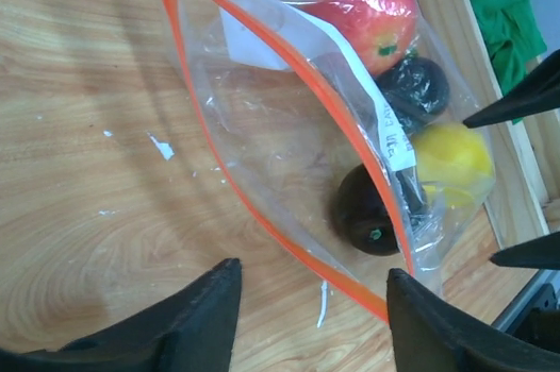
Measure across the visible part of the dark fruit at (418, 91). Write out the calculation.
Actual size: about 5.1 cm
Edge pixels: (400, 61), (434, 118)
Size in the image = sqrt((434 - 400)^2 + (118 - 61)^2) = 66 px
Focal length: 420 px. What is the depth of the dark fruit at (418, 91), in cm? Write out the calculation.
Depth = focal length * actual size / size in the image = 420 * 5.1 / 66 = 32.5 cm
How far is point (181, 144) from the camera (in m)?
0.23
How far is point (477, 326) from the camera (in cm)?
9.2
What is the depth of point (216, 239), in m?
0.23
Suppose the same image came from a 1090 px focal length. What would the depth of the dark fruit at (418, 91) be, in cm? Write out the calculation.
Depth = focal length * actual size / size in the image = 1090 * 5.1 / 66 = 84.2 cm
